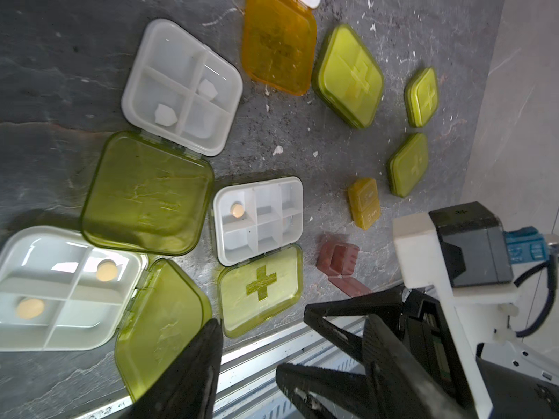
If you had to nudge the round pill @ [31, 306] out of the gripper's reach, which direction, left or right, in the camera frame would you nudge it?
left
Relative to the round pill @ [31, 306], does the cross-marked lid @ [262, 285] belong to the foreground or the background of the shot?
the background
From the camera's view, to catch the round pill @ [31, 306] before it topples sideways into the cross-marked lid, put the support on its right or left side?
right
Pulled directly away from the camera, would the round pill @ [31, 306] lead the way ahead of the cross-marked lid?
no
